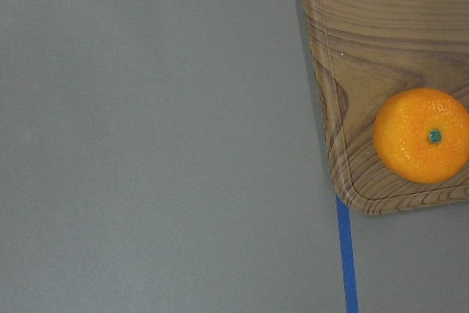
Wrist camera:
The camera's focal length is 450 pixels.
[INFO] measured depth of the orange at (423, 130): 31.7 cm.
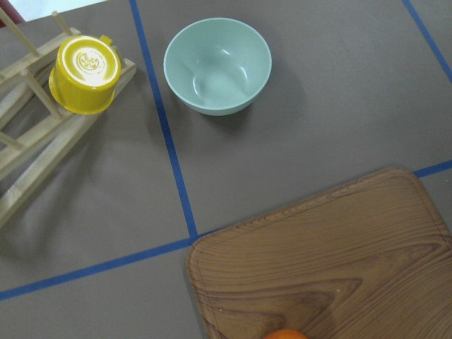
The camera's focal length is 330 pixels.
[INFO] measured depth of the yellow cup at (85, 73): 27.8 cm.
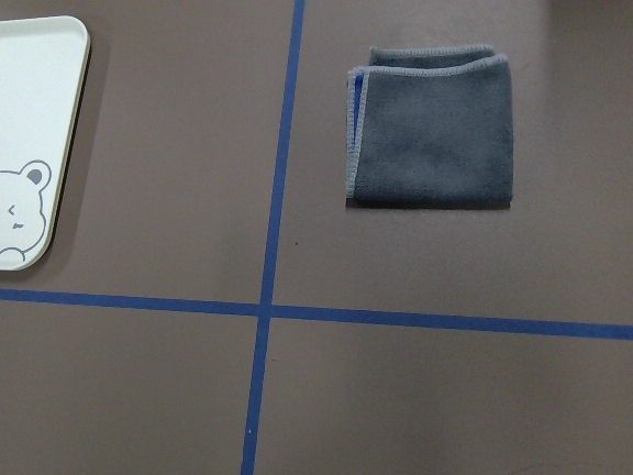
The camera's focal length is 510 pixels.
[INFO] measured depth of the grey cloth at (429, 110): 41.1 cm.
